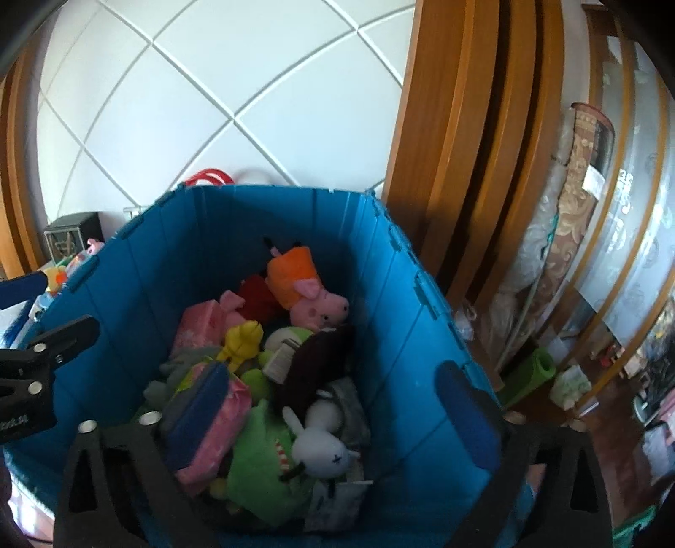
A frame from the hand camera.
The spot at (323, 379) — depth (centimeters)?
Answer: It's roughly 34.4 cm from the lens.
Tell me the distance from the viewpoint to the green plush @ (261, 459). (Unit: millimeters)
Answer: Around 226 mm.
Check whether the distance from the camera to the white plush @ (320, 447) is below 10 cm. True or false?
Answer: false
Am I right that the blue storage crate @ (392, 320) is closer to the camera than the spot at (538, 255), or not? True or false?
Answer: true
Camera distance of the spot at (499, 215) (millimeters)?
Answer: It's about 605 mm away.
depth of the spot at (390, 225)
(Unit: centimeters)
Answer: The spot at (390, 225) sits about 35.2 cm away.
